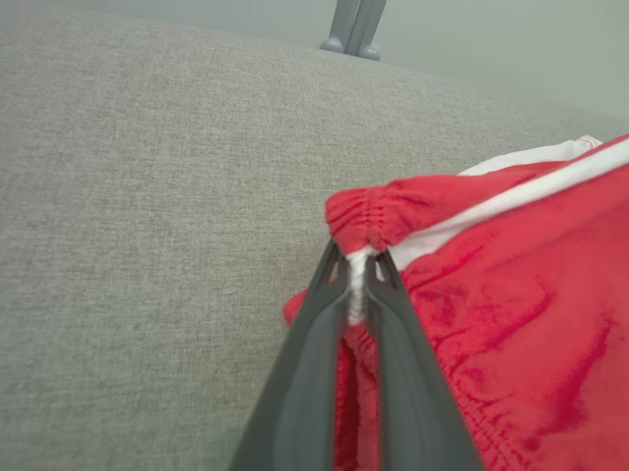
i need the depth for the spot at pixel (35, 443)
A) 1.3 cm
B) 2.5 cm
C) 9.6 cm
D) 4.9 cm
C) 9.6 cm
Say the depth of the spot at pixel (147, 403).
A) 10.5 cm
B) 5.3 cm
A) 10.5 cm
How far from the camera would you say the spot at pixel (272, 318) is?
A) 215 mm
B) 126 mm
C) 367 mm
B) 126 mm
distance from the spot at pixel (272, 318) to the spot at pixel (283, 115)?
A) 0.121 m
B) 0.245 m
A) 0.121 m
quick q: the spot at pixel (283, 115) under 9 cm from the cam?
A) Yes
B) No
B) No
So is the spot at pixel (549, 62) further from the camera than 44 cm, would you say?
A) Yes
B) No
A) Yes
